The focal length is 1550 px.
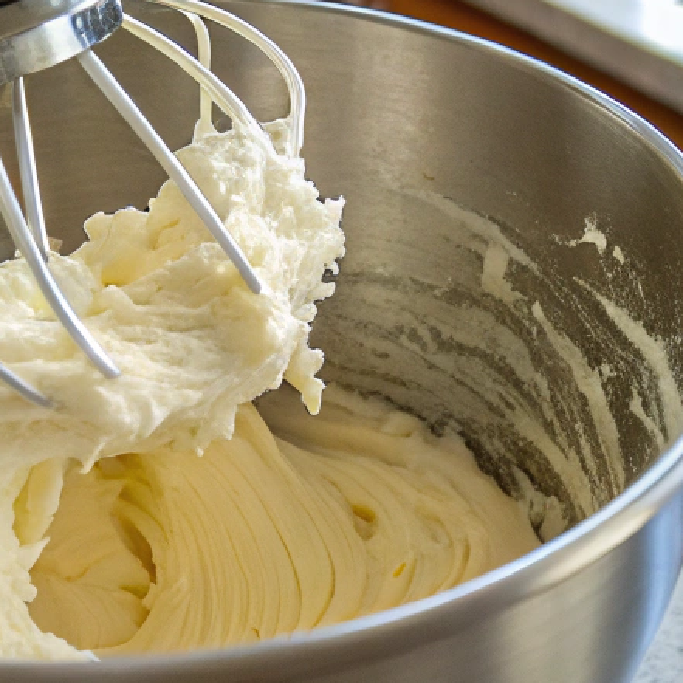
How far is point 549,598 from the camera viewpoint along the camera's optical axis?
0.37 metres

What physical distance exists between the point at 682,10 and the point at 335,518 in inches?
26.6

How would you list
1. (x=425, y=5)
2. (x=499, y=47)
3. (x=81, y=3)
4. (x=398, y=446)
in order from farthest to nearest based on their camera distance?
(x=425, y=5) > (x=398, y=446) > (x=499, y=47) > (x=81, y=3)

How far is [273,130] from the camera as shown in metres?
0.61

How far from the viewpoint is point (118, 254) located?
593 millimetres

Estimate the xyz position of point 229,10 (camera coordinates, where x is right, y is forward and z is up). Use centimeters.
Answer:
(-5, 63, 14)

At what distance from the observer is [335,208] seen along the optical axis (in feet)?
1.89

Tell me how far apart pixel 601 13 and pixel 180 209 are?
68 centimetres

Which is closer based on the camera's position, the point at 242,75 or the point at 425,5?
the point at 242,75

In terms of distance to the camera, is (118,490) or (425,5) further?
(425,5)

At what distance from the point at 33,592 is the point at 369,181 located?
0.24 m

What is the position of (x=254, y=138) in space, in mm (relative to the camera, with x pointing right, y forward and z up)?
(-32, 567, 75)

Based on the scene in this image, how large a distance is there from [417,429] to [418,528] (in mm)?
69

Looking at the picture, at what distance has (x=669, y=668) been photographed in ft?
2.03

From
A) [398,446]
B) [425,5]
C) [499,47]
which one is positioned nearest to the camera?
[499,47]

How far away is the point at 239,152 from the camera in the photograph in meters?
0.57

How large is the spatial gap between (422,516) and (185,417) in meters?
0.18

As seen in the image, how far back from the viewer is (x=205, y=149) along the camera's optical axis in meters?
0.57

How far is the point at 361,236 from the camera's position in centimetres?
69

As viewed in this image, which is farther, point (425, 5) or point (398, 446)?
point (425, 5)

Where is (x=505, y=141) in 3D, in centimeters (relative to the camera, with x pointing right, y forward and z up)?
(7, 62, 8)

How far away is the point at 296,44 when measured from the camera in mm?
638

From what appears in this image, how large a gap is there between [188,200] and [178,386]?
0.20 feet
